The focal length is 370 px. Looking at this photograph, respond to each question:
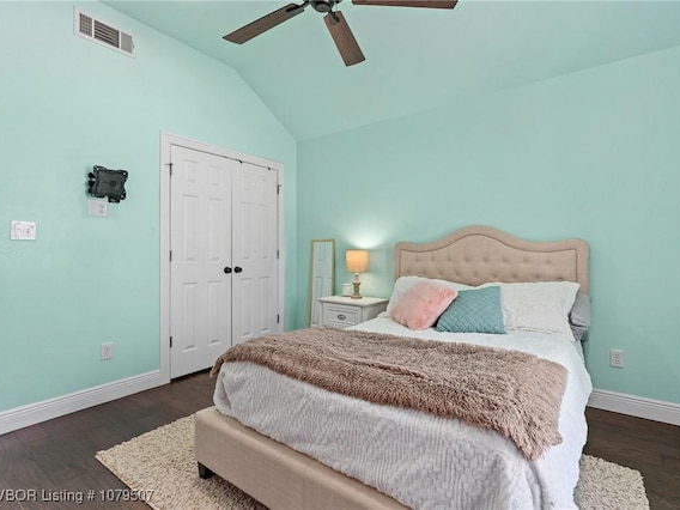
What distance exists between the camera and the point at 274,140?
4298 millimetres

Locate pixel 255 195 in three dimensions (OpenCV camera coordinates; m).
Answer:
(-0.92, -0.65, 4.06)

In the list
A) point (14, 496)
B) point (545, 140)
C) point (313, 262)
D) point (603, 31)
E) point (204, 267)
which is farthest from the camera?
point (313, 262)

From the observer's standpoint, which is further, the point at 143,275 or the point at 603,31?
the point at 143,275

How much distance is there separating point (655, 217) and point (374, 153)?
2.43 metres

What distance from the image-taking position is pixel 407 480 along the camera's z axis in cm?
117

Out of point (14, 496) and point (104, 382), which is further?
point (104, 382)

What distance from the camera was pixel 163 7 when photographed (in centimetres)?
291

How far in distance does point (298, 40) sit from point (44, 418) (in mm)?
3452

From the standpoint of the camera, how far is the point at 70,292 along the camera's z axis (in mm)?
2709

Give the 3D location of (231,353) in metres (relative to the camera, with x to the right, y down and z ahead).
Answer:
(-0.55, 0.50, 1.89)

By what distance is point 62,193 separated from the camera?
2.66 meters

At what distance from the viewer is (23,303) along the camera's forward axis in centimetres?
249

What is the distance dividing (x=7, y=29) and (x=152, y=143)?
3.44 feet

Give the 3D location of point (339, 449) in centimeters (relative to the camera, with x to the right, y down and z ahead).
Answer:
(0, 71, 135)

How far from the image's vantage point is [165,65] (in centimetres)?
326

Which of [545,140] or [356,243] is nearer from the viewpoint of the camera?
[545,140]

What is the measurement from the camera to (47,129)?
2.59 m

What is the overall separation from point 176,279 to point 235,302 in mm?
694

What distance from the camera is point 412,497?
1164mm

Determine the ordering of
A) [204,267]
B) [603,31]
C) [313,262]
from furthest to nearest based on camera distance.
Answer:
[313,262]
[204,267]
[603,31]

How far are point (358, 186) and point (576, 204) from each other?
206 cm

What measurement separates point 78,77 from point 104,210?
962mm
